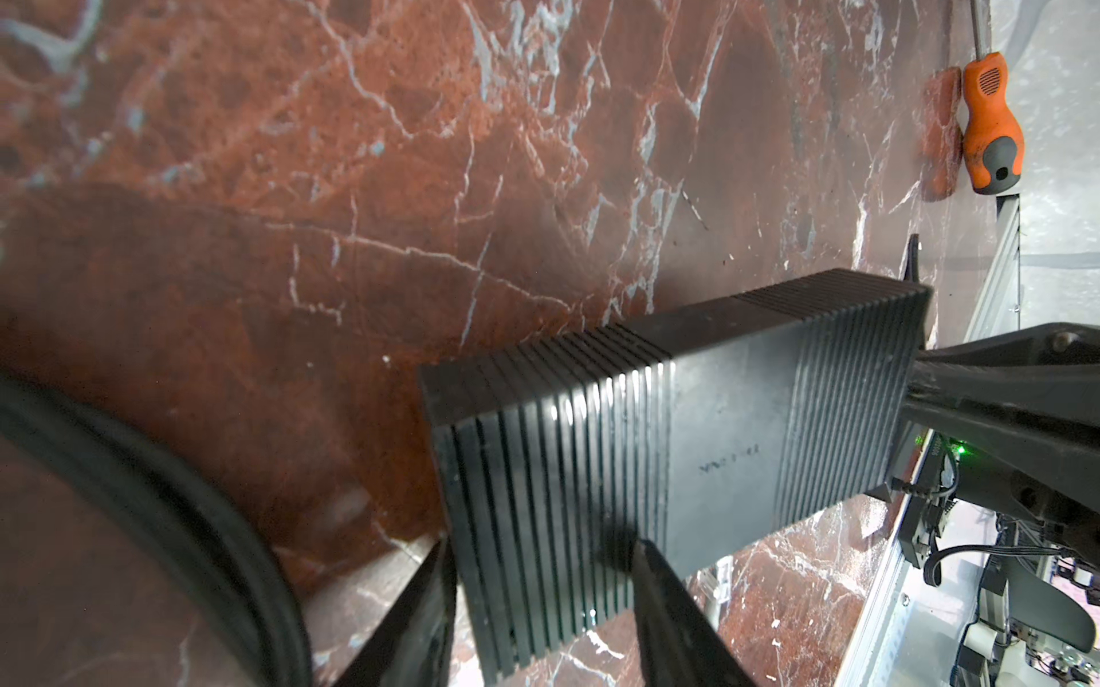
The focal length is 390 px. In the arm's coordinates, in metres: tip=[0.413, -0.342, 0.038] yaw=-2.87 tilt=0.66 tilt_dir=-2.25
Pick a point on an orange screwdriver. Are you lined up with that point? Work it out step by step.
Orange screwdriver: at (994, 134)
Spot straight below the gripper: (544, 565)
Error right in the picture ≈ 0.412 m
Error up in the picture ≈ 0.179 m
Picture right, in the arm's axes = (cos(yaw), sin(yaw)) = (cos(-2.87), sin(-2.87)) = (-0.963, -0.268)
Picture up, in the arm's axes = (-sin(yaw), cos(yaw)) = (0.268, -0.963)
Move = error right · picture right + error up · picture up = 0.412 · (-0.963, -0.268) + 0.179 · (0.268, -0.963) = (-0.349, -0.283) m
Target = tip + move = (0.413, -0.342) + (-0.349, -0.283) = (0.064, -0.625) m
Distance to move = √((-0.349)² + (-0.283)²) = 0.449 m
Lined up (within 0.02 m)? 0.449 ≥ 0.02, so no
